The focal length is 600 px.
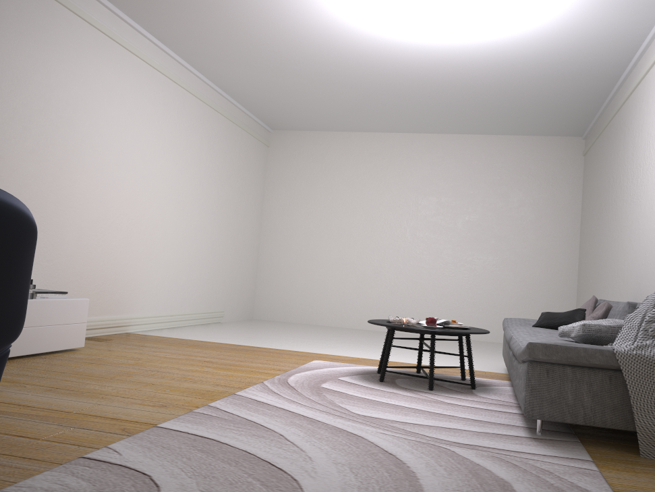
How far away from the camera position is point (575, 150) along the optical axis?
353 inches

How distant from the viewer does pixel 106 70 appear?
5.86 metres

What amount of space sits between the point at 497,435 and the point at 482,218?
6565mm

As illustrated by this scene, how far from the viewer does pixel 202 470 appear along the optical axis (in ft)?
7.12

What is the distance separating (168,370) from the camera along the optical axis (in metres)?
4.29

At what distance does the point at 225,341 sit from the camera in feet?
21.1

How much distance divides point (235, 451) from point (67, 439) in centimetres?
69

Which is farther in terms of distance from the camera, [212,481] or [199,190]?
[199,190]

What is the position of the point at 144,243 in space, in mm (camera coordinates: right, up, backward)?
(-2034, 30, -6698)

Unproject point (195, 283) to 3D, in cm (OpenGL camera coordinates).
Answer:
(-174, -50, -794)

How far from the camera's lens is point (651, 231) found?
5083mm

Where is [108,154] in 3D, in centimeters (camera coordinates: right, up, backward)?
(-216, 90, -599)

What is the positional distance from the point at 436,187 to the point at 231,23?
4.57 meters

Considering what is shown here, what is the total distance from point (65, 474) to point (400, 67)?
5765 mm

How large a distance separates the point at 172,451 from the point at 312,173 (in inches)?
310

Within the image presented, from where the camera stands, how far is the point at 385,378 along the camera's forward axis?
461 cm

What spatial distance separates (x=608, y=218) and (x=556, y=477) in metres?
5.26

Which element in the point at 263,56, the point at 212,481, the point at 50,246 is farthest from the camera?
the point at 263,56

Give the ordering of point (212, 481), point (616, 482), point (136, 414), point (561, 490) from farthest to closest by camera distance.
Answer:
point (136, 414), point (616, 482), point (561, 490), point (212, 481)

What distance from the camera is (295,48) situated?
6.48 metres

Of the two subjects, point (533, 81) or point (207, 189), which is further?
point (207, 189)

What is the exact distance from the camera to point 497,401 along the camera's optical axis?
3.98 m

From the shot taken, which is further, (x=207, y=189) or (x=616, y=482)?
(x=207, y=189)
